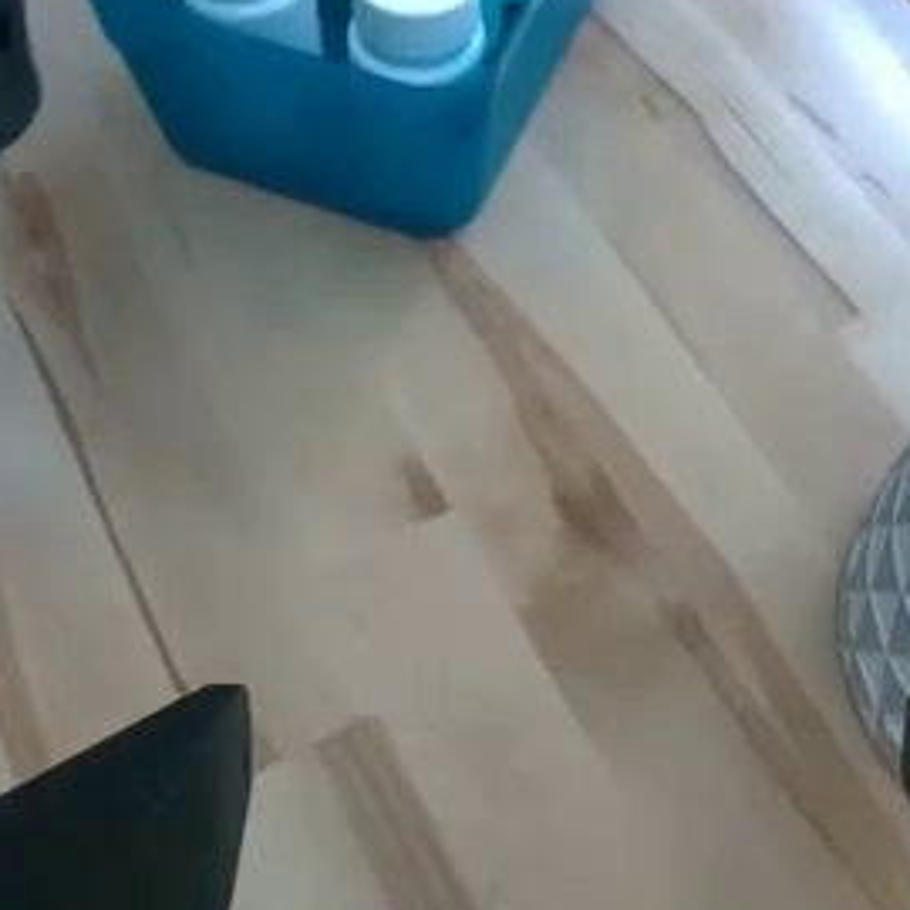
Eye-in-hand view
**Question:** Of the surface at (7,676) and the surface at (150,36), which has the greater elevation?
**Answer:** It's the surface at (150,36).

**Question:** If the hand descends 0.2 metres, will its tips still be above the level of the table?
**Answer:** no

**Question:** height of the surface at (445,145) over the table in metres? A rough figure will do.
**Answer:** It's 0.04 metres up.

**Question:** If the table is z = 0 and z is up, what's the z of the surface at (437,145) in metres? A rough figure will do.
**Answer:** Its height is 0.04 metres.

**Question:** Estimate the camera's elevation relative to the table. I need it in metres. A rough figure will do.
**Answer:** It's 0.27 metres up.

